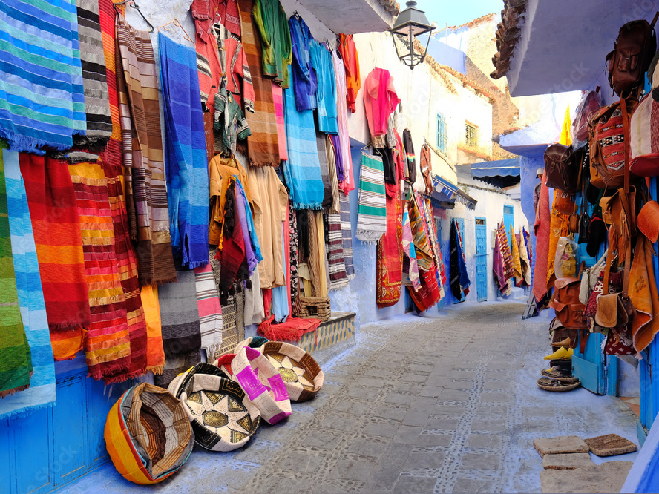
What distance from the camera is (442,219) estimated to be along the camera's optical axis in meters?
10.9

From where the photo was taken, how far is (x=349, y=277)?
20.8 feet

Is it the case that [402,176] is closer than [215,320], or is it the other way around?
[215,320]

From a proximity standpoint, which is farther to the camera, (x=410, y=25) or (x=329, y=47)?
(x=410, y=25)

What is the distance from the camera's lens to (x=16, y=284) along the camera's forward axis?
2329 millimetres

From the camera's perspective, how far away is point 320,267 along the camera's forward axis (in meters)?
5.49

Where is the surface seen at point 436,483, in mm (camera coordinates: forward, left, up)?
(2681, -597, -1313)

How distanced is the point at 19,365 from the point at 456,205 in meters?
10.2

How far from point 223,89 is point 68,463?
8.97ft

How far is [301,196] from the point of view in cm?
489

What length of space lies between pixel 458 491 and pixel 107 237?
2376mm

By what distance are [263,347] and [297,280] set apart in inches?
50.0

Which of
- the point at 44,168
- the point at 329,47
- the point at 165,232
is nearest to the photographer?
the point at 44,168

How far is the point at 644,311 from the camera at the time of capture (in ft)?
8.50

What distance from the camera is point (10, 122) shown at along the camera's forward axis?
2.26 metres

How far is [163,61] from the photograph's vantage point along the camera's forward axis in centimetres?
323

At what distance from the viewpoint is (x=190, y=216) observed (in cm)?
334

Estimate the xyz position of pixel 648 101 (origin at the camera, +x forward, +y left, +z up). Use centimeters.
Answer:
(253, -169, 77)

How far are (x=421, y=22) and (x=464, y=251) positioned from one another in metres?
6.20

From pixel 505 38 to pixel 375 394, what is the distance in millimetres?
3151

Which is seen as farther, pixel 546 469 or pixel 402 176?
pixel 402 176

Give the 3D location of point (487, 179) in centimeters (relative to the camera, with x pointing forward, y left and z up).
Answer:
(1479, -485, 207)

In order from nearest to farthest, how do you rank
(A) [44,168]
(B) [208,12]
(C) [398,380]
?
1. (A) [44,168]
2. (B) [208,12]
3. (C) [398,380]
